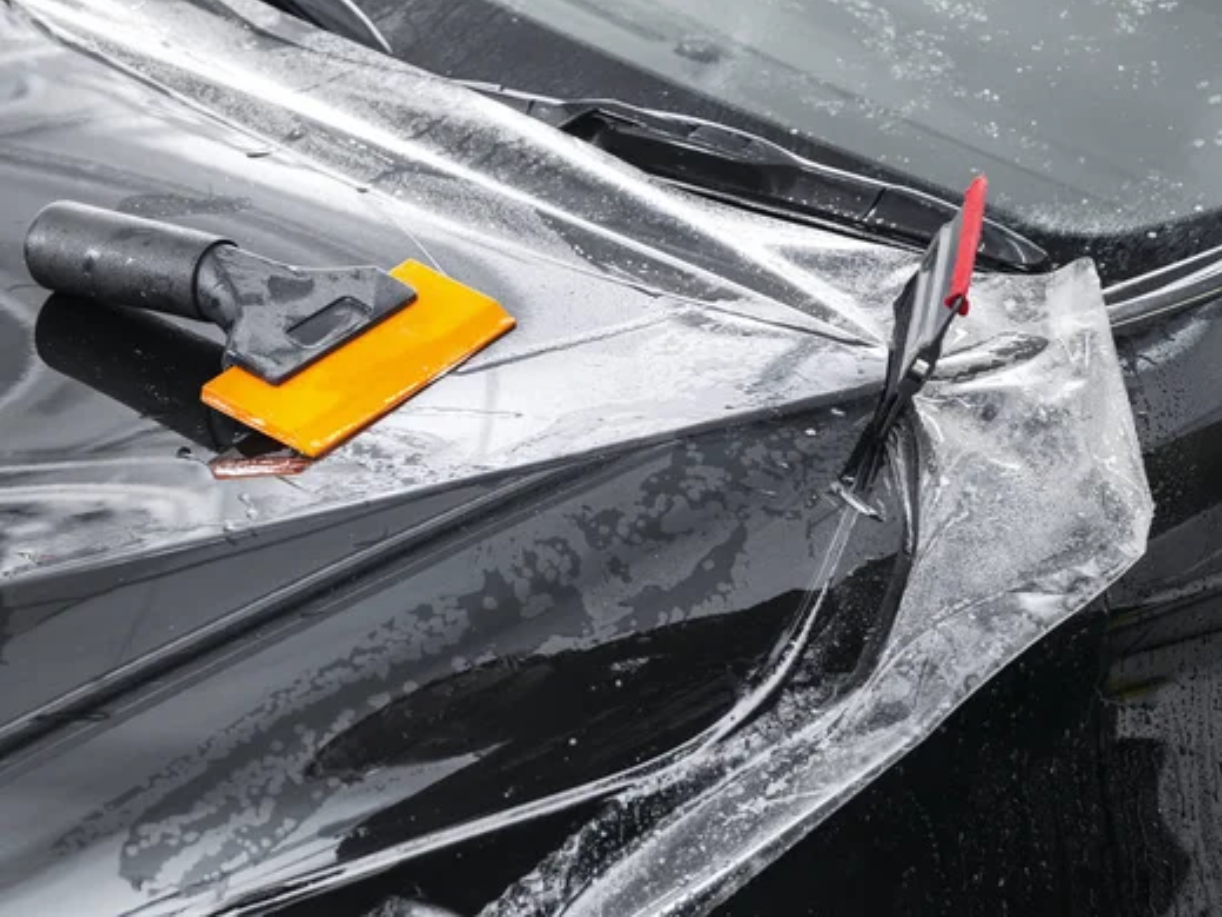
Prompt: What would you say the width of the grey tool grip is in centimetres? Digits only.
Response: 3.8

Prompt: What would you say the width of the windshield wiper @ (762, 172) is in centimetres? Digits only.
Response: 3.4

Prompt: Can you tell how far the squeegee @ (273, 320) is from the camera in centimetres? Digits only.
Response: 108.4

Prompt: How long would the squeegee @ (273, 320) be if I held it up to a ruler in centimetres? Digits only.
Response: 18.9

